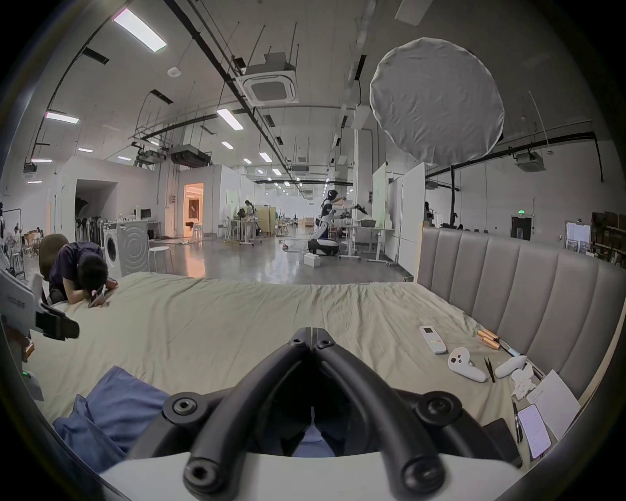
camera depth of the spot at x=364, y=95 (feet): 11.1
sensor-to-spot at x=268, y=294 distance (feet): 2.8
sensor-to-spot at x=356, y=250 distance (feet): 15.8
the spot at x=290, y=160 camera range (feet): 24.9
